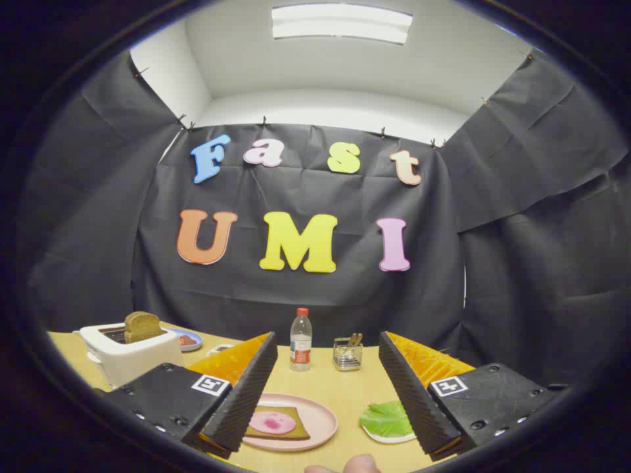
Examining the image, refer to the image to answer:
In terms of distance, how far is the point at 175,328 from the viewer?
0.698 meters

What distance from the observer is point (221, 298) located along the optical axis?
88.7cm

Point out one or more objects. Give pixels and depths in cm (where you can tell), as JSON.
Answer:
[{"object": "small blue-rimmed dish", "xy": [187, 340], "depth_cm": 56.8}, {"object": "small white tray", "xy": [394, 439]}, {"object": "flat brown bread slice", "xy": [299, 432]}, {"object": "light wooden tabletop", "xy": [332, 384], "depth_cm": 42.2}]

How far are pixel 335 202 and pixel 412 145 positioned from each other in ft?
2.454

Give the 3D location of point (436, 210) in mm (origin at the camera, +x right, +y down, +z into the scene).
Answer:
(671, -172, 1044)

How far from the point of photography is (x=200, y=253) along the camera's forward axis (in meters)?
0.942

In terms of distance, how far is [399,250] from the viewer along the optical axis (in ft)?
3.343

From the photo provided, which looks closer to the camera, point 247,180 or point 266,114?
point 247,180

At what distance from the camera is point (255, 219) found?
1045 millimetres

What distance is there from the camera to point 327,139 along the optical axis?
3.970 feet

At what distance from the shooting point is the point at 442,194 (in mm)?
1061

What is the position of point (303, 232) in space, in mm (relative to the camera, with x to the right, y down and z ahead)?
(-60, -24, 1040)

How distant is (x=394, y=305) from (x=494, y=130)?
1221mm

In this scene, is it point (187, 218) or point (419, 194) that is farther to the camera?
point (419, 194)

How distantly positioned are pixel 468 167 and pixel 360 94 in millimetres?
1302

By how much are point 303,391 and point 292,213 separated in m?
0.892

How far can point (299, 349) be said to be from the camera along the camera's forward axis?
1.692 ft

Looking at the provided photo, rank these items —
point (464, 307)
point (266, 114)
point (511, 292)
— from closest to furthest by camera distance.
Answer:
1. point (511, 292)
2. point (464, 307)
3. point (266, 114)
